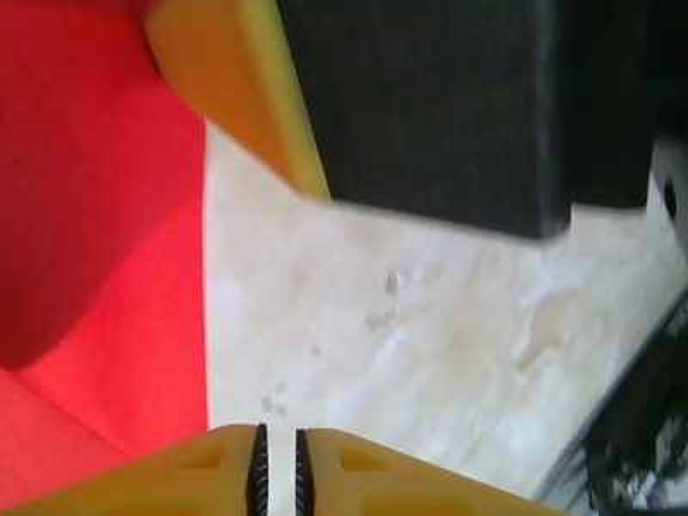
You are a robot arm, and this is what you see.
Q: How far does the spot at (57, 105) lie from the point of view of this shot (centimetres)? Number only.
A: 10.4
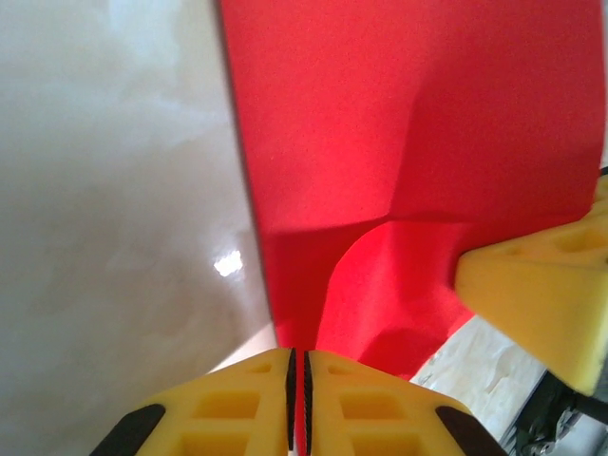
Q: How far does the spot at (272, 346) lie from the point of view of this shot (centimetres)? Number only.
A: 10.9
